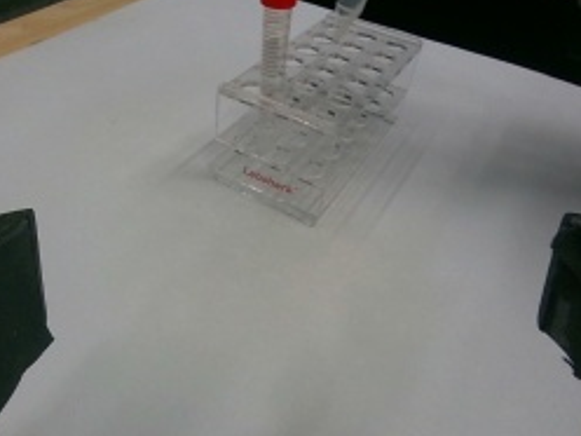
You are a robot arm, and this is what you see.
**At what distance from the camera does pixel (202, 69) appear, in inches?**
18.2 inches

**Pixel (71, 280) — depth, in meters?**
0.272 meters

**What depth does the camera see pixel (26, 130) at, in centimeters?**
36.4 centimeters

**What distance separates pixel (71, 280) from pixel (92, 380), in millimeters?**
64 millimeters

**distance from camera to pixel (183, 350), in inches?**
9.9 inches

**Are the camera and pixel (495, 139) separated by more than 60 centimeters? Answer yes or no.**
no

